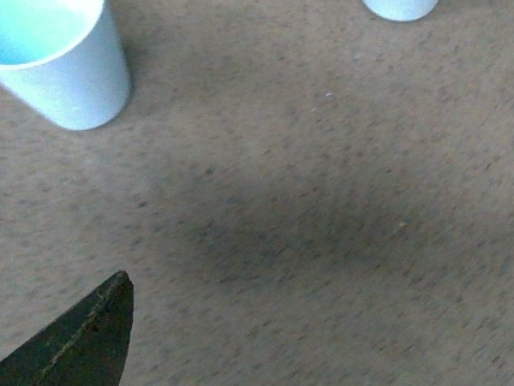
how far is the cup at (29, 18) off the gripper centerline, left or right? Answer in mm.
Left: 156 mm

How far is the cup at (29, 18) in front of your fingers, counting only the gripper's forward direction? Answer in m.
Approx. 0.201 m

